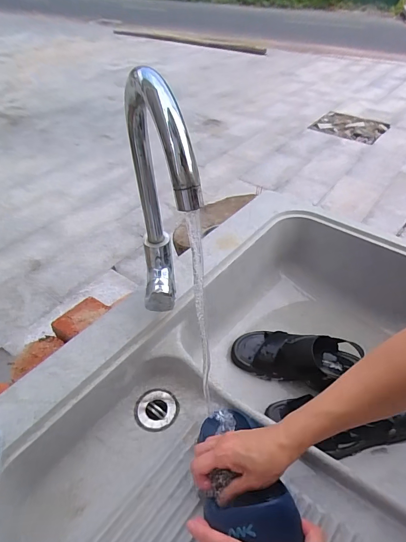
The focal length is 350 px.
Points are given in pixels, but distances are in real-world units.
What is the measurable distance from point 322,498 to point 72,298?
1.34 meters

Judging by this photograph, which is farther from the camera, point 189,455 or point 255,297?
point 255,297

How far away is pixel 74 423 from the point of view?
0.49 meters

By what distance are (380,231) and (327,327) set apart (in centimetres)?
134.4

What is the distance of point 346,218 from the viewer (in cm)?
198.2

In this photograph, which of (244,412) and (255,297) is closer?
(244,412)

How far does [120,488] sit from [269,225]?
20.38 inches

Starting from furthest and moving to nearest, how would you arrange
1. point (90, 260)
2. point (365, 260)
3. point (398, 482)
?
1. point (90, 260)
2. point (365, 260)
3. point (398, 482)

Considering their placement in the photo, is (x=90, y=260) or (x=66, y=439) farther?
(x=90, y=260)

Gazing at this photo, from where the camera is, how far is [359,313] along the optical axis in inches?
29.35

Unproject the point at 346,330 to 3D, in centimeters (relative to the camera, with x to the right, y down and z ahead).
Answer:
(30.9, 12.8, 74.6)

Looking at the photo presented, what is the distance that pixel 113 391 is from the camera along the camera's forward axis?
52.9cm

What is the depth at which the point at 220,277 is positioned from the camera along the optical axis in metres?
0.62

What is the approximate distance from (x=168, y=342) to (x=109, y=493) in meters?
0.21

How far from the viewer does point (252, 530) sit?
34.6 centimetres

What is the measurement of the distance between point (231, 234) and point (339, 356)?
0.32 meters

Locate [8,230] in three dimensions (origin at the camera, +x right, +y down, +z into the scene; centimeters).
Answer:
(-102.9, -21.7, 184.1)

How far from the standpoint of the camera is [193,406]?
524mm

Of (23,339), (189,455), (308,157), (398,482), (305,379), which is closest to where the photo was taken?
(189,455)

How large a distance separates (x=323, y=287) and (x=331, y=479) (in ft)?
1.41

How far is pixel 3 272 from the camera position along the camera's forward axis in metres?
1.62

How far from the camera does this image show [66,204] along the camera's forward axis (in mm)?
1995

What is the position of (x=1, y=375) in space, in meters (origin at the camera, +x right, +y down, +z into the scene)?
(-0.739, 0.383, 1.273)
